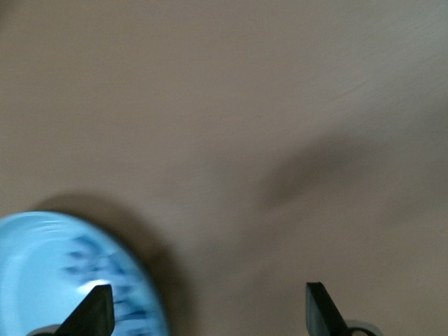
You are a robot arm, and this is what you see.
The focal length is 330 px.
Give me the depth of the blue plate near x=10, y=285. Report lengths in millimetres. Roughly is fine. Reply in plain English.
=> That's 299 millimeters.
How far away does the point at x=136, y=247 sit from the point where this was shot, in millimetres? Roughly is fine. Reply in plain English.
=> Close to 267 millimeters.
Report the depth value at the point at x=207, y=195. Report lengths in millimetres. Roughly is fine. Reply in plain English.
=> Approximately 243 millimeters.
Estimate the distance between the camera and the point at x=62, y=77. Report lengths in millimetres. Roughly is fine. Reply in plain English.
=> It's 267 millimeters away.
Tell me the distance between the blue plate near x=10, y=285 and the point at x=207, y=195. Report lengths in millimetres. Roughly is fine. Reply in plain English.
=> The distance is about 209 millimeters.
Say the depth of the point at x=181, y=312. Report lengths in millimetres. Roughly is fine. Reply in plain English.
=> Depth: 262 millimeters.
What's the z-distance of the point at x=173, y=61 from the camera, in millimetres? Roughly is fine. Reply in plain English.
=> 237 millimeters from the camera.
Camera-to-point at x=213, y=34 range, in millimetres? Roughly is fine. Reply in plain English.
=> It's about 226 millimeters away.
